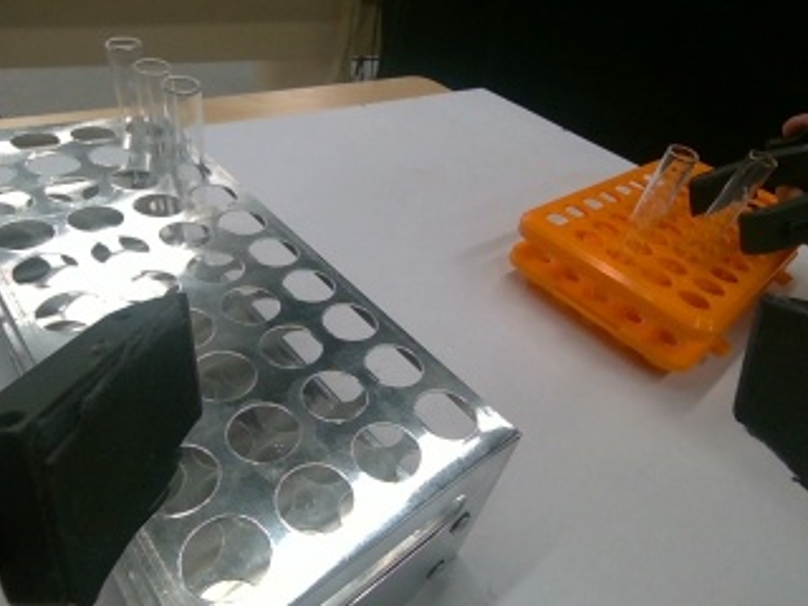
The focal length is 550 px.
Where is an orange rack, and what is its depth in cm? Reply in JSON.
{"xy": [662, 284], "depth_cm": 30.7}
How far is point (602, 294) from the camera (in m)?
0.32
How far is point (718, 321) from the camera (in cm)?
28.3
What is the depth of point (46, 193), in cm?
20.9
